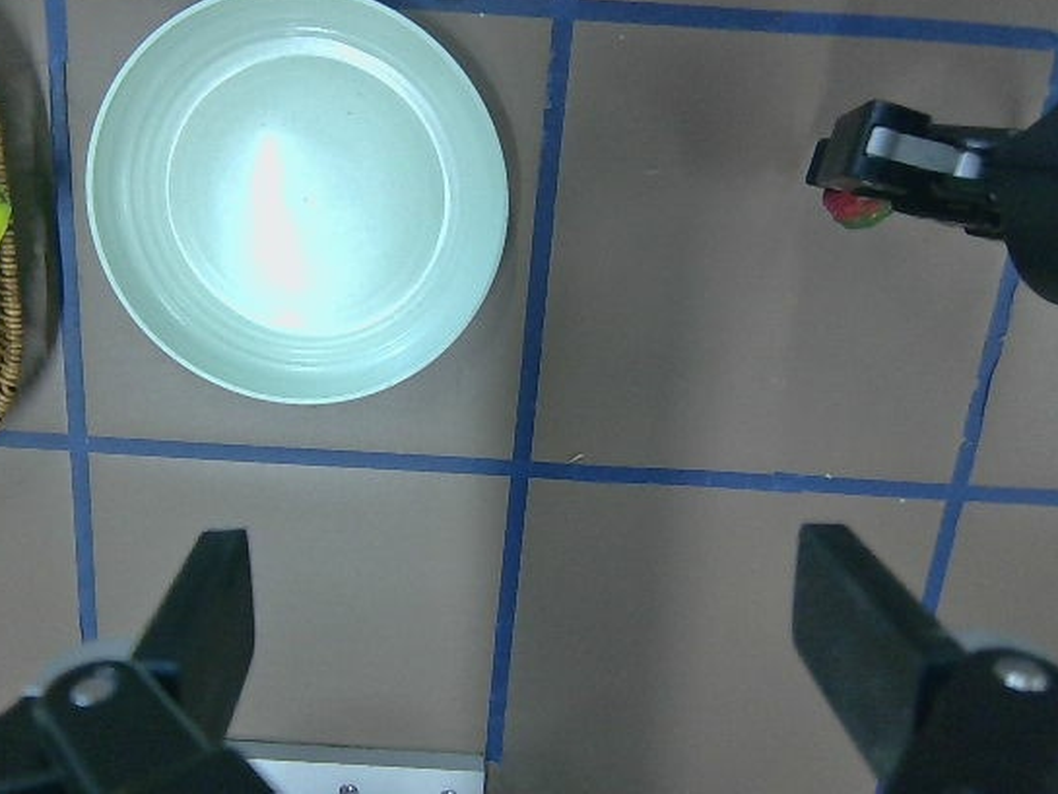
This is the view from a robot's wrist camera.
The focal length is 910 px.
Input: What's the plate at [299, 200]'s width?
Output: About 19.6 cm
